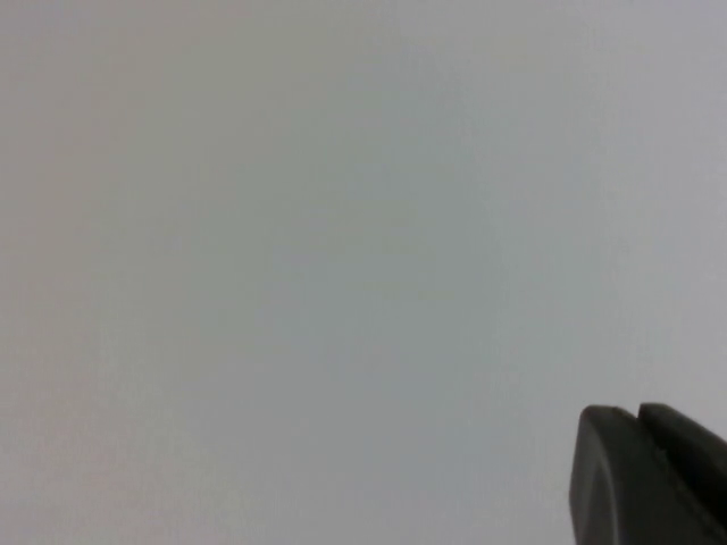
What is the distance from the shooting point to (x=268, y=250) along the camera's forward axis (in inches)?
17.42

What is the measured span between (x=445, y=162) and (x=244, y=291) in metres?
0.152

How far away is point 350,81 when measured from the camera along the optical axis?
437 mm

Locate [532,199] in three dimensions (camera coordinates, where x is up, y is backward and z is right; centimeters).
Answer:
(5.1, -43.7, 10.5)

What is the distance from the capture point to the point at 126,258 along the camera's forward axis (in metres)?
0.445

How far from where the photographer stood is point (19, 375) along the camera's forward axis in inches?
17.62

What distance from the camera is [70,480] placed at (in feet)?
1.472

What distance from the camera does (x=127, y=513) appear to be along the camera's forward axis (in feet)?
1.471

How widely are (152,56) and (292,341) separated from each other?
20.1 cm

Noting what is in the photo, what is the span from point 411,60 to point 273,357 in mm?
208

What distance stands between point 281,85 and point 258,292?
0.433ft

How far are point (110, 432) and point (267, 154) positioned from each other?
0.671ft

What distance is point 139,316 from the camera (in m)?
0.446

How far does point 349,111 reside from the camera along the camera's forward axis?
0.437 m

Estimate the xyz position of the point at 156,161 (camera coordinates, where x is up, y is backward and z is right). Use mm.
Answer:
(75, -442, -134)

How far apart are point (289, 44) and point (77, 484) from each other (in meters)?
0.312

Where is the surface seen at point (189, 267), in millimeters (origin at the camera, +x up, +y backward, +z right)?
(8, -444, -114)

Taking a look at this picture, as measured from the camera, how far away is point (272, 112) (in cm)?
43.9
